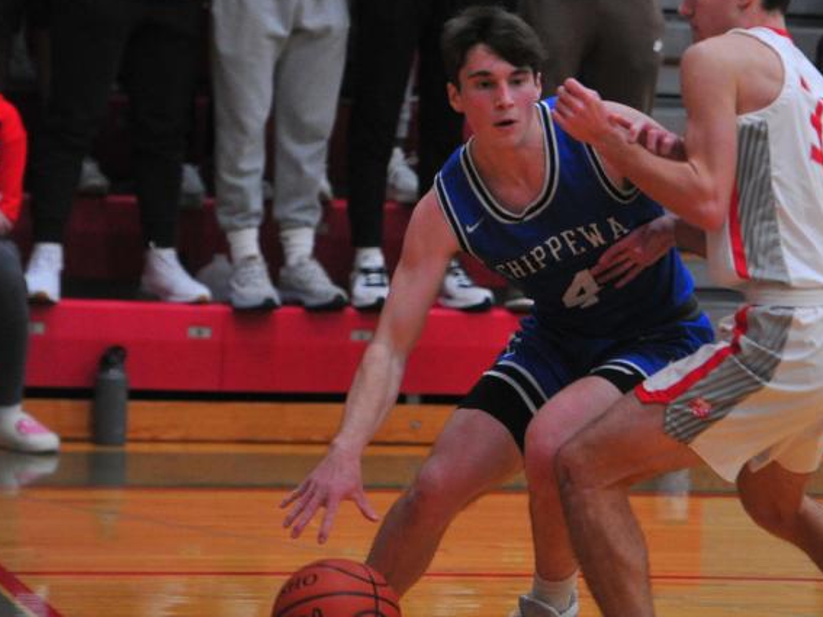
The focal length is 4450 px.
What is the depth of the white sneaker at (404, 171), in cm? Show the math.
Opposite edges: (401, 147), (399, 203)
Physical span parallel to the image plane ≈ 21.4 cm
Span in pixels = √((401 − 399)² + (203 − 147)²) = 56 px
Depth = focal length × physical span / span in pixels = 4450 × 21.4 / 56 = 1700.5 cm
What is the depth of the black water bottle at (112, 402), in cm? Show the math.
Opposite edges: (113, 345), (108, 446)
Physical span parallel to the image plane ≈ 35.1 cm
Span in pixels = √((113 − 108)² + (446 − 345)²) = 101 px
Depth = focal length × physical span / span in pixels = 4450 × 35.1 / 101 = 1546.5 cm
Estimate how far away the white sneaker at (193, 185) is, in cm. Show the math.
Opposite edges: (194, 164), (194, 207)
Physical span parallel to the image plane ≈ 16.2 cm
Span in pixels = 207 − 164 = 43 px
Depth = focal length × physical span / span in pixels = 4450 × 16.2 / 43 = 1676.5 cm
